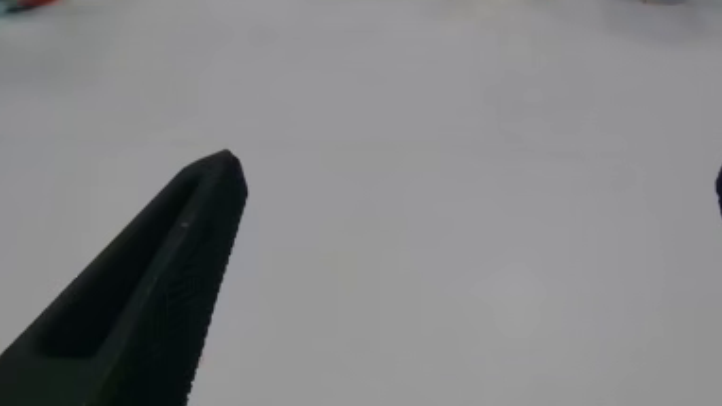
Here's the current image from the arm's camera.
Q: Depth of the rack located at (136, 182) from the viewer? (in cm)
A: Rack not found
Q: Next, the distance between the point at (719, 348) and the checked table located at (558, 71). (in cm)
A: Can't see any checked table
